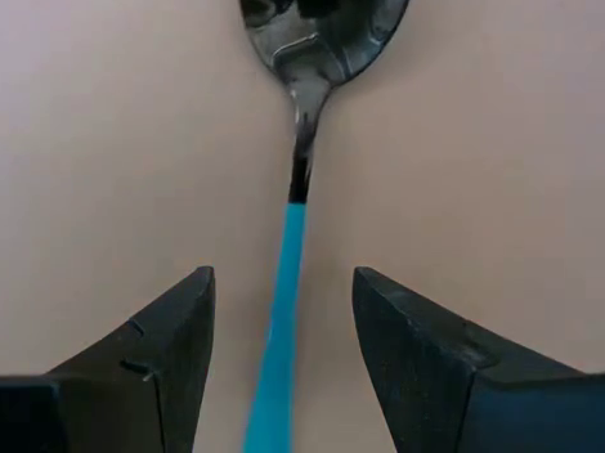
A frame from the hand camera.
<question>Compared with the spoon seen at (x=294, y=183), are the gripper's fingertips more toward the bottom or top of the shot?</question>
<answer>Bottom.</answer>
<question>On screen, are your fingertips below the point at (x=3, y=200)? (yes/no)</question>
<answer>Yes.</answer>
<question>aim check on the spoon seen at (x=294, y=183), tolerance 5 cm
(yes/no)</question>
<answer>Yes.</answer>
